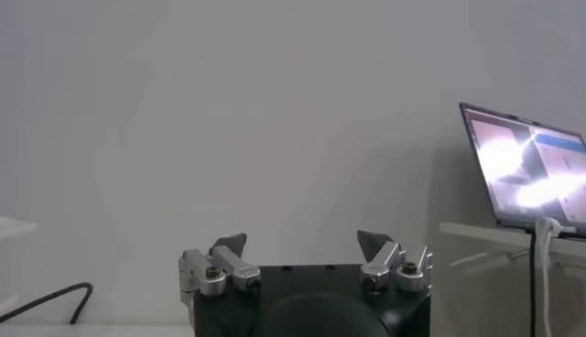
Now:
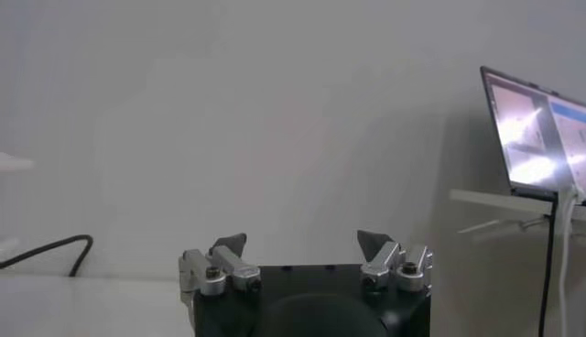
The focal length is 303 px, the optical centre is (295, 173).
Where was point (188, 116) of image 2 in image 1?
[183, 164]
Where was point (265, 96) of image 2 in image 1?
[256, 142]
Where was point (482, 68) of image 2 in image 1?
[460, 104]
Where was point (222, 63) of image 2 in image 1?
[215, 114]
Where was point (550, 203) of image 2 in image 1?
[530, 236]
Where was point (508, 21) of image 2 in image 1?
[484, 58]
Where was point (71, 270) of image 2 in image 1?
[72, 318]
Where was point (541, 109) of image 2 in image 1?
[523, 139]
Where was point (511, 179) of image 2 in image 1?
[496, 210]
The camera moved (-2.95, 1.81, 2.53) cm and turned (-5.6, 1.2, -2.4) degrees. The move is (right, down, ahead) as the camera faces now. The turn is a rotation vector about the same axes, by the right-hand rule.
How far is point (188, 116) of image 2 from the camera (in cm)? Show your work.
Match in image 1: (183, 164)
Lens distortion: small
Corrected for the turn = (183, 164) rotated by (5.6, -1.2, 2.4) degrees = (176, 129)
Parallax in y = 129 - 116 = 13 px
Pixels from centre = 129 - 173 = -44 px
Depth = (focal length * move down - pixels from centre * move ahead) / parallax = (303 * 1.81 - (-44) * 2.53) / 13 = (548.43 - (-111.32)) / 13 = 659.75 / 13 = 50.8 cm
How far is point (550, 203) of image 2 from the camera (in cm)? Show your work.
Match in image 1: (530, 236)
Lens distortion: small
Corrected for the turn = (530, 236) rotated by (5.6, -1.2, 2.4) degrees = (514, 214)
Parallax in x = 514 - 550 = -36 px
Pixels from centre = 514 - 295 = 219 px
Depth = (focal length * move right - pixels from centre * move ahead) / parallax = (303 * (-2.95) - 219 * 2.53) / (-36) = (-893.85 - 554.07) / (-36) = -1447.92 / (-36) = 40.2 cm
